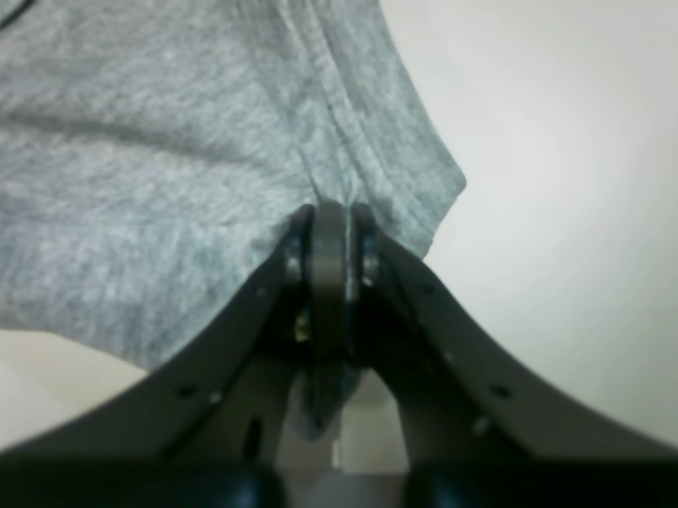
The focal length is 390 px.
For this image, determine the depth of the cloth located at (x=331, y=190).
123 mm.
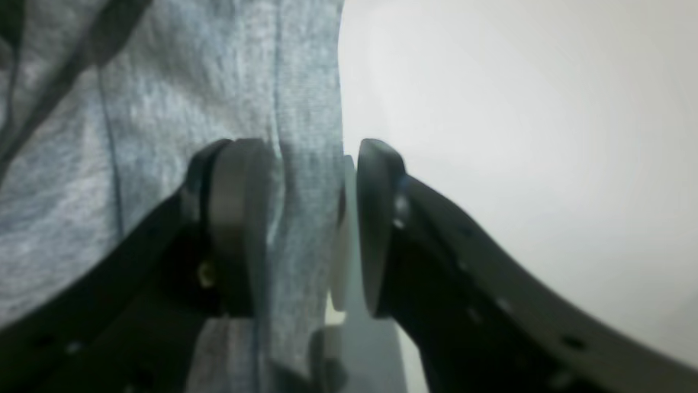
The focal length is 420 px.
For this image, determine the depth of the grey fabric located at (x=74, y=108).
100 mm.
